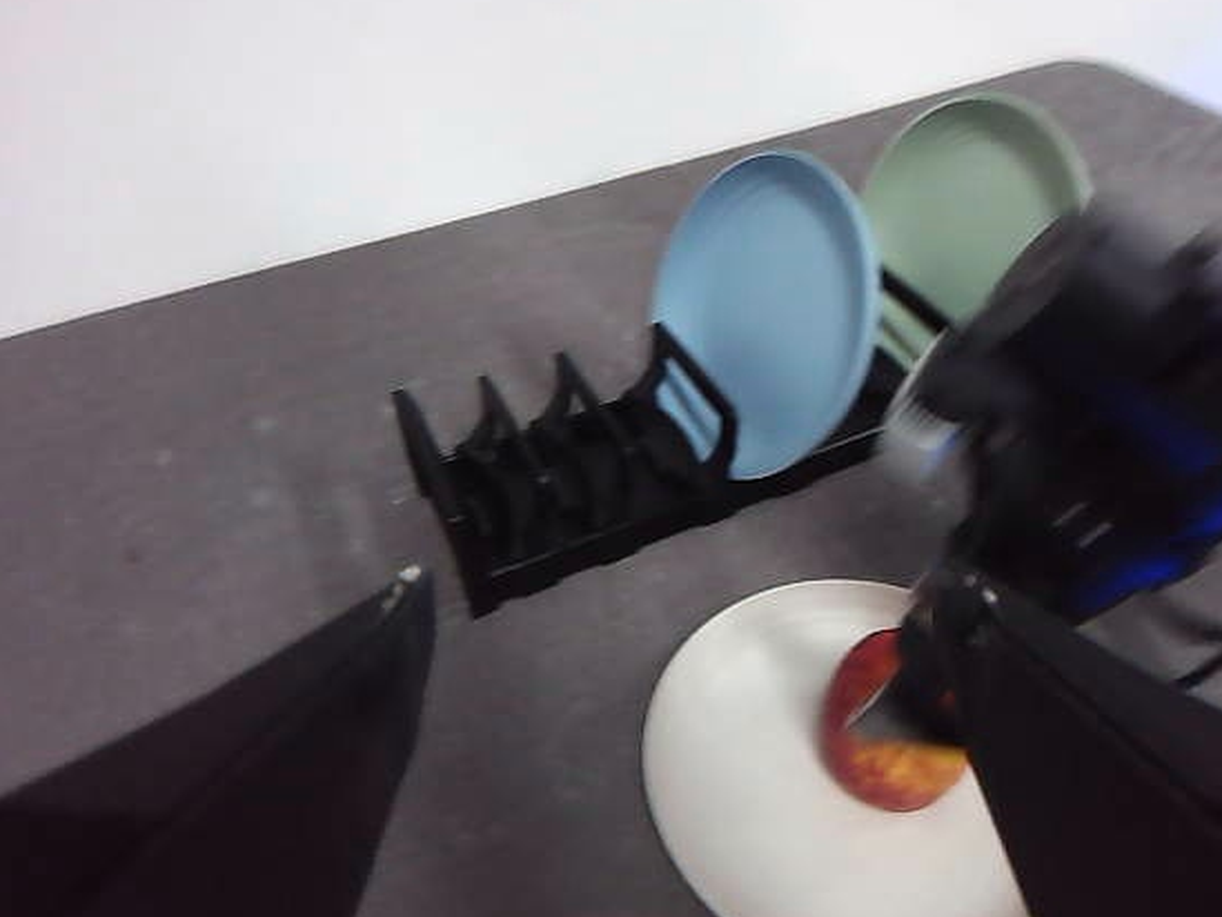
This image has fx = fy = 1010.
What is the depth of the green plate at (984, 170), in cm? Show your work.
Physical size ≈ 14.4 cm
Opposite edges: (891, 267), (1047, 115)
Apparent size = √((1047 − 891)² + (267 − 115)²) = 218 px
Distance = focal length × physical size ÷ apparent size = 1010 × 14.4 ÷ 218 = 66.7 cm
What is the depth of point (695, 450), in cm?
63.6
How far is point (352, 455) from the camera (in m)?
0.669
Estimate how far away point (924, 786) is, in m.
0.451
